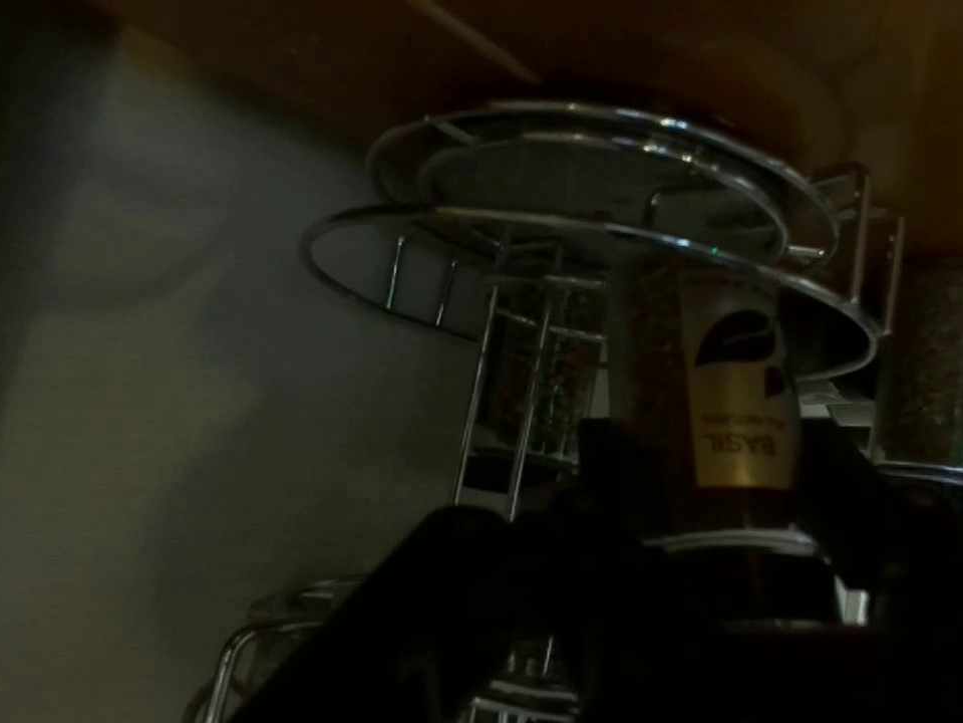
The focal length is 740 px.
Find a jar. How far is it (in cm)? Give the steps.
Pixel: (698, 383)
Endpoints: (695, 260), (712, 529)
Apparent size = √((712 − 695)² + (529 − 260)²) = 270 px
Physical size ≈ 5.7 cm
Distance from the camera = focal length × physical size / apparent size = 740 × 5.7 / 270 = 15.6 cm
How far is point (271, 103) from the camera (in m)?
0.246
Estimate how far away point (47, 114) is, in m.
0.209
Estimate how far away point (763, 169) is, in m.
0.188
